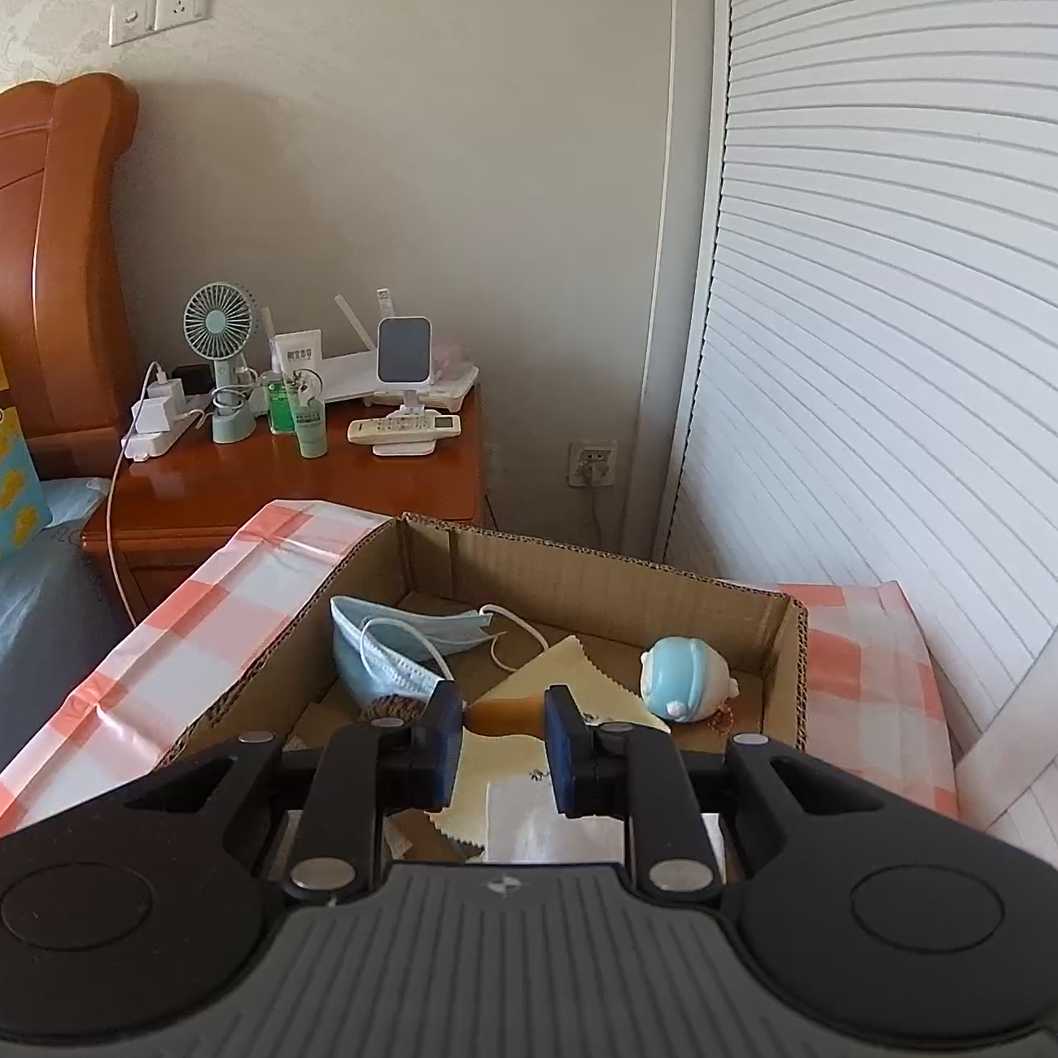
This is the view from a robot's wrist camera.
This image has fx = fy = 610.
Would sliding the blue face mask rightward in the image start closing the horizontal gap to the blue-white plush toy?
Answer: Yes.
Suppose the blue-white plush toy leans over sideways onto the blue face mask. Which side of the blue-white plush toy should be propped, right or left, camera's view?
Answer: Left.
